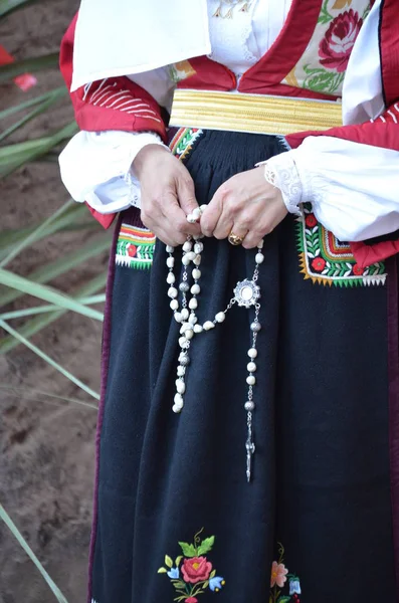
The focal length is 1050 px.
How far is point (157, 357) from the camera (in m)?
1.574
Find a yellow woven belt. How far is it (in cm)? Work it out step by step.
Location: (252, 112)
Endpoints: (172, 108), (341, 118)
Span in pixels = √((341 − 172)² + (118 − 108)²) = 169 px
Physical span ≈ 25.2 cm
Distance = focal length × physical span ÷ span in pixels = 1050 × 25.2 ÷ 169 = 156.6 cm
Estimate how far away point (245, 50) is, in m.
1.533
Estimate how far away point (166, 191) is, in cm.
151.3
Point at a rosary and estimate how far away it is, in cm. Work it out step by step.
Location: (194, 328)
Endpoints: (190, 215), (248, 480)
Span in pixels = √((248 − 190)² + (480 − 215)²) = 271 px
Physical span ≈ 39.4 cm
Distance = focal length × physical span ÷ span in pixels = 1050 × 39.4 ÷ 271 = 152.7 cm
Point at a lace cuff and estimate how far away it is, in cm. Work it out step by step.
Location: (284, 179)
Endpoints: (274, 156), (301, 214)
Span in pixels = √((301 − 274)² + (214 − 156)²) = 64 px
Physical span ≈ 8.9 cm
Distance = focal length × physical span ÷ span in pixels = 1050 × 8.9 ÷ 64 = 146.0 cm
